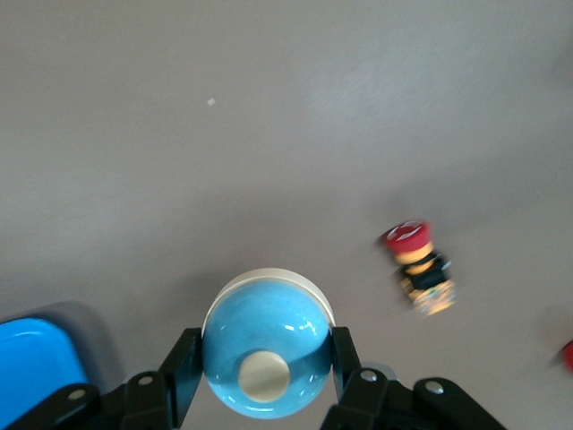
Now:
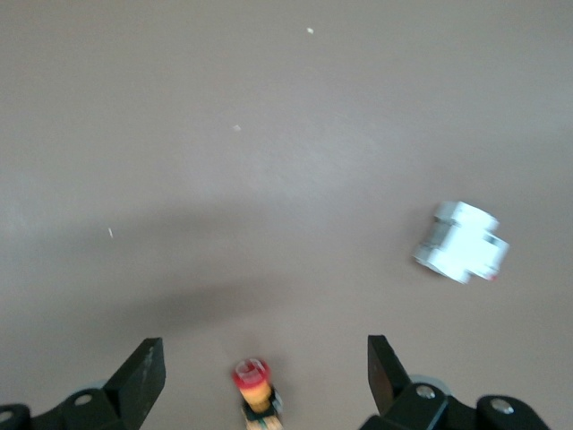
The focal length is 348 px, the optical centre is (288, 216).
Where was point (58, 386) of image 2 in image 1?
[200, 287]
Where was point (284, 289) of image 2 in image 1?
[427, 134]
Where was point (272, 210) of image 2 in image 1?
[396, 37]
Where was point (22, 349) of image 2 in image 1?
[156, 253]
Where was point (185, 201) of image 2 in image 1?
[292, 49]
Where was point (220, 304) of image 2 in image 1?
[355, 165]
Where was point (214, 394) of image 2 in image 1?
[366, 272]
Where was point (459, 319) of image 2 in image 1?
out of view
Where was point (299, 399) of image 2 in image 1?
[466, 263]
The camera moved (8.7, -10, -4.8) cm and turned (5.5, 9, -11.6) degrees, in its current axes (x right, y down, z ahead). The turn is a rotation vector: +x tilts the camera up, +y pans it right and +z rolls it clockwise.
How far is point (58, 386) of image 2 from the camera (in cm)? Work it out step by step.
In image 1: (200, 287)
Lens distortion: small
Corrected for the turn = (200, 287) rotated by (-5.5, -9, 11.6) degrees = (119, 301)
Disparity in y = 301 - 386 = -85 px
Pixels from centre = 301 - 216 = 85 px
Depth = (focal length × move down - pixels from centre × move ahead) / disparity = (348 × (-10) - 85 × (-4.8)) / (-85) = (-3480 - (-408)) / (-85) = -3072 / (-85) = 36.1 cm
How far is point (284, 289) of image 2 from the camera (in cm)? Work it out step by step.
In image 1: (427, 134)
Lens distortion: small
Corrected for the turn = (427, 134) rotated by (-5.5, -9, 11.6) degrees = (375, 194)
Disparity in y = 194 - 289 = -95 px
Pixels from centre = 194 - 216 = -22 px
Depth = (focal length × move down - pixels from centre × move ahead) / disparity = (348 × (-10) - (-22) × (-4.8)) / (-95) = (-3480 - 105.6) / (-95) = -3585.6 / (-95) = 37.7 cm
